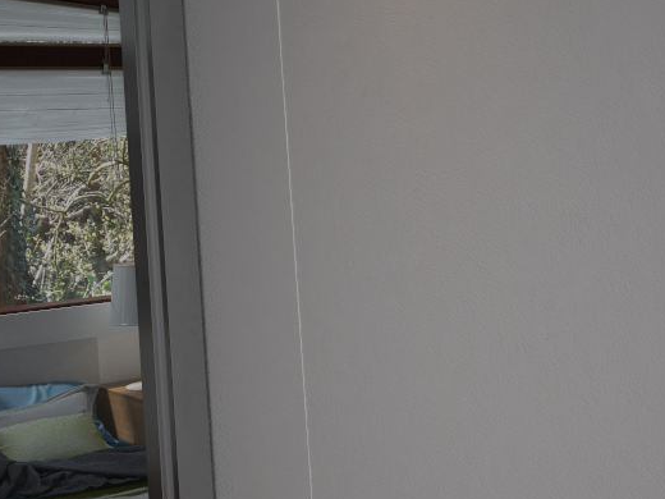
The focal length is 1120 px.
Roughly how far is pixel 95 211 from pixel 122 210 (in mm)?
147

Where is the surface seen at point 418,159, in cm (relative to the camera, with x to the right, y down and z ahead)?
(8, -8, 103)

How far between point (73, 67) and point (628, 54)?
16.8 ft

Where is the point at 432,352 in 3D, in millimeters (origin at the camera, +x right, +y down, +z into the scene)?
(92, 93, 1041)

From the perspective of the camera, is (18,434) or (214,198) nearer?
(214,198)

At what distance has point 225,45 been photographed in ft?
4.33

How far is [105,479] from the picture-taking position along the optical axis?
13.5ft

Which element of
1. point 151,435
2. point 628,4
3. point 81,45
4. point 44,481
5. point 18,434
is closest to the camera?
point 628,4

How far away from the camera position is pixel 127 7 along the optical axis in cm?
141

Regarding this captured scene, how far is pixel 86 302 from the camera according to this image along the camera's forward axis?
557cm

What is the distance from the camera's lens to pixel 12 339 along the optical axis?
211 inches

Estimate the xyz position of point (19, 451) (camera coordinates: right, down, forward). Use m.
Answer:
(-1.25, 0.80, 4.55)

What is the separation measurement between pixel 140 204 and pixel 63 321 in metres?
4.22

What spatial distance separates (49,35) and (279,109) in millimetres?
4611

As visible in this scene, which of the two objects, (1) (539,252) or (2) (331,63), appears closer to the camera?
(1) (539,252)

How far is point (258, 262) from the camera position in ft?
4.25

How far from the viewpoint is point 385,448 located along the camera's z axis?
3.67 feet

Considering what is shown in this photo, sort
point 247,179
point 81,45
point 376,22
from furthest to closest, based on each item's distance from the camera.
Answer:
point 81,45, point 247,179, point 376,22

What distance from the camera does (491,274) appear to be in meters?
0.96

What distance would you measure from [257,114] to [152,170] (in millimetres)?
201

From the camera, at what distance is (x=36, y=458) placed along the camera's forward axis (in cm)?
455

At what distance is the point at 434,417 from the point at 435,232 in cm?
17

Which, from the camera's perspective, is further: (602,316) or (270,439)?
(270,439)
